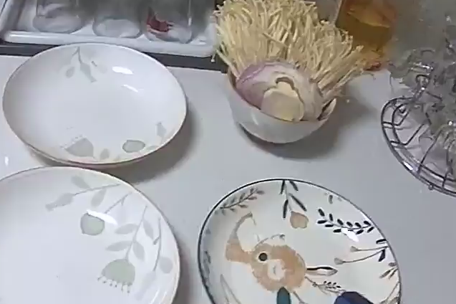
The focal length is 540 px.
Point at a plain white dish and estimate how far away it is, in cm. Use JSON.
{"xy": [89, 102], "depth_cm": 57.4}
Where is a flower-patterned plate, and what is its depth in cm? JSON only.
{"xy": [73, 252], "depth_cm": 45.1}
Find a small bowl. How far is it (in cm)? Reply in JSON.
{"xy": [260, 125], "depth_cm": 52.7}
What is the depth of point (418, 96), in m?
0.59
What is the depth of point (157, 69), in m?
0.58
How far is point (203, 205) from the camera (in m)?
0.51
